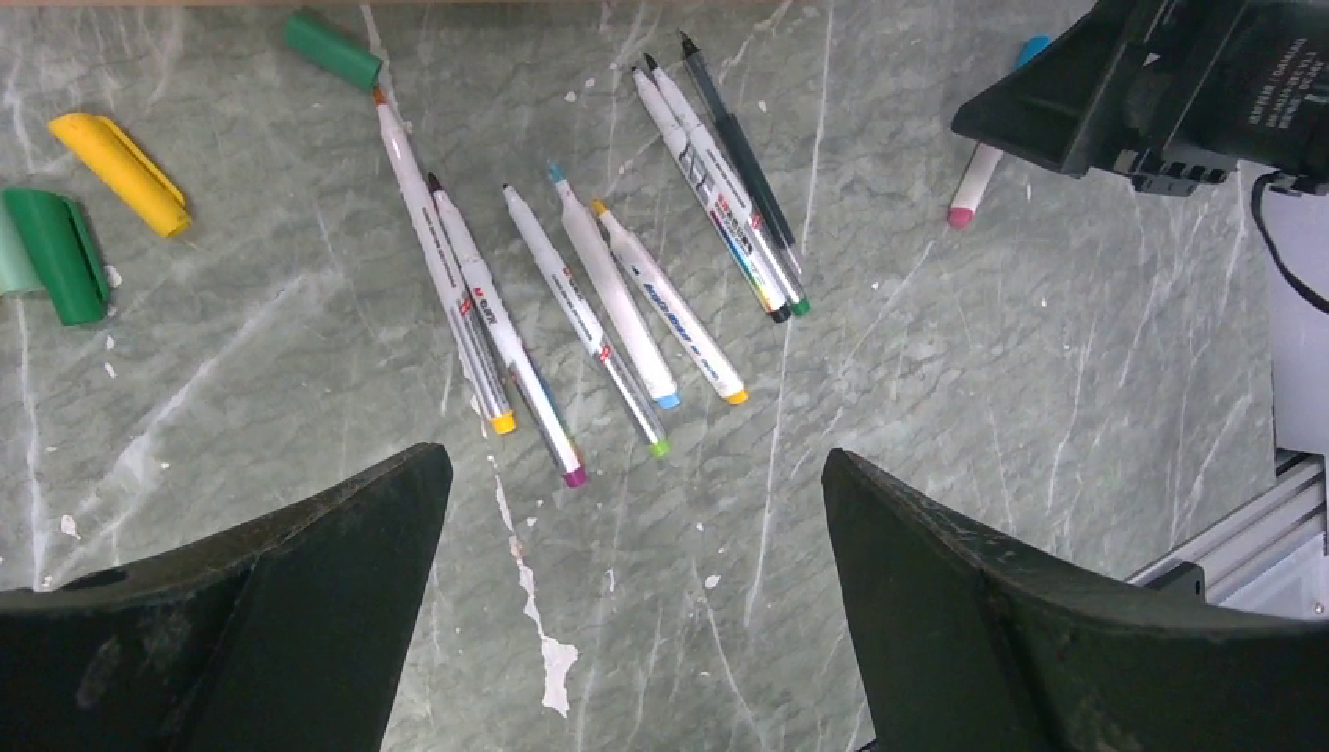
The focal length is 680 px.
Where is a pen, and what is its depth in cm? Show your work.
Pixel: (555, 273)
Edges: (503, 187), (666, 453)
Apparent span = sqrt((666 - 503)^2 + (453 - 187)^2) = 312 px
Physical span ≈ 13.0 cm
Depth = focal length * physical span / apparent span = 680 * 13.0 / 312 = 28.3 cm
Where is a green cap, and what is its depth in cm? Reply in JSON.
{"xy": [43, 212], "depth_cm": 20.2}
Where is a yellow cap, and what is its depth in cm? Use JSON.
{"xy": [85, 132], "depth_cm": 20.5}
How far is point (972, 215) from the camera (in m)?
0.363
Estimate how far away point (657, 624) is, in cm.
31.5
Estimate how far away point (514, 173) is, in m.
0.270
